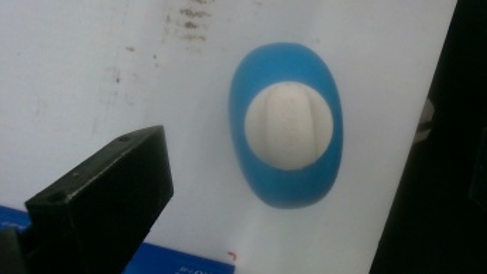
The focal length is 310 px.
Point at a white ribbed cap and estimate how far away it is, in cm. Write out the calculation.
Pixel: (288, 126)
Edges: (288, 82), (288, 170)
Size in pixels = 170 - 82 = 88 px
Actual size ≈ 3.3 cm
Distance = focal length × actual size / size in pixels = 310 × 3.3 / 88 = 11.6 cm
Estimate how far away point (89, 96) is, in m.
0.287
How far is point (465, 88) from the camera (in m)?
0.410
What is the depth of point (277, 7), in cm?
28.5
